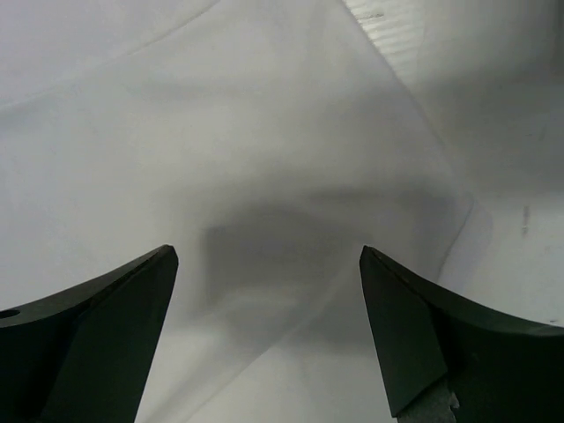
(1) How long would a straight line from the spot at pixel (x=239, y=315) to the spot at pixel (x=148, y=95) be?
(A) 25.4 cm (B) 12.2 cm
Solution: B
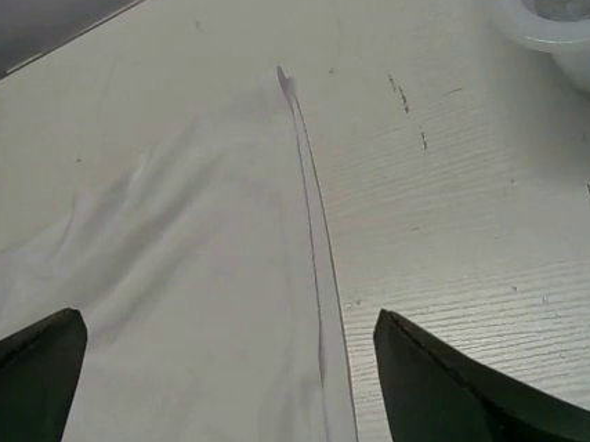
(2) How long would a straight line from the spot at pixel (x=39, y=141) to the spot at pixel (x=346, y=305) be?
(A) 24.9 cm (B) 15.4 cm (C) 9.5 cm (D) 40.2 cm
Solution: D
